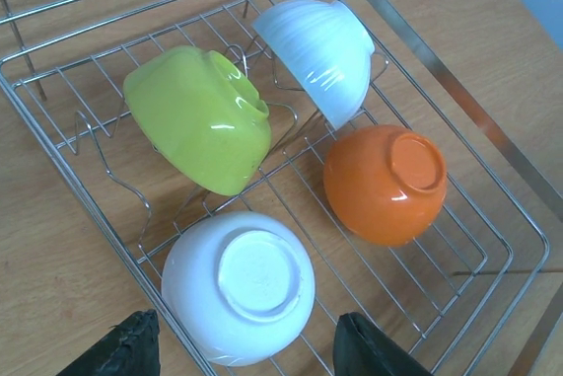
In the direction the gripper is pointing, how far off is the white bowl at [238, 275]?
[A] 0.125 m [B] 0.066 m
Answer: A
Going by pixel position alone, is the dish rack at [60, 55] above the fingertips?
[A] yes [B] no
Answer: A
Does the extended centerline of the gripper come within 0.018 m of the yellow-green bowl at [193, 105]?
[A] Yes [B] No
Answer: B
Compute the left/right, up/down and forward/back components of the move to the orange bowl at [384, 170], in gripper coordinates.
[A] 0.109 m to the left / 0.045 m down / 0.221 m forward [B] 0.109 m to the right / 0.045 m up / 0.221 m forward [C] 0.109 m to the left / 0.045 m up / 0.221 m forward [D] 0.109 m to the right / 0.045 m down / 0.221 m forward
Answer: D
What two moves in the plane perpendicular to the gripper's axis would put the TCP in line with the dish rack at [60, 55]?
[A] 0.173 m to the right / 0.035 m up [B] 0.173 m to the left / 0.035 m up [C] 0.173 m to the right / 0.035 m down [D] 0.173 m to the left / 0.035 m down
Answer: B
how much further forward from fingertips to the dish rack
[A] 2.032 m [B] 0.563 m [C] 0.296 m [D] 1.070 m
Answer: C
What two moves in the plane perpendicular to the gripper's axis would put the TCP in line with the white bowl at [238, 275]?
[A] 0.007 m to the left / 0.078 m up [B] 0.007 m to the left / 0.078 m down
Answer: B
